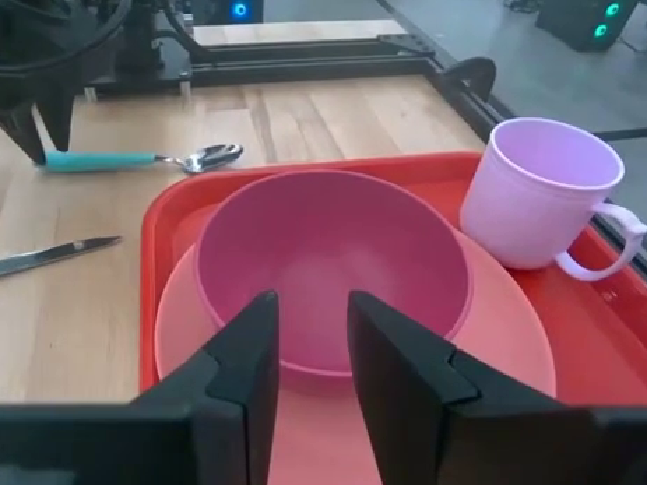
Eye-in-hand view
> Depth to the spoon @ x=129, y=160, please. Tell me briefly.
It's about 0.413 meters away.
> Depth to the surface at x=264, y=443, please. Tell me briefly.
It's about 0.081 meters away.
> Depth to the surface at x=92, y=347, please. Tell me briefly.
It's about 0.282 meters away.
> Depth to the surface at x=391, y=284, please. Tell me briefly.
It's about 0.289 meters away.
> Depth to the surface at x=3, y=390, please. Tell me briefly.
It's about 0.253 meters away.
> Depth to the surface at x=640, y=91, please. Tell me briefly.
It's about 2.772 meters away.
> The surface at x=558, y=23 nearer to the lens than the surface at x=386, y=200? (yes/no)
No
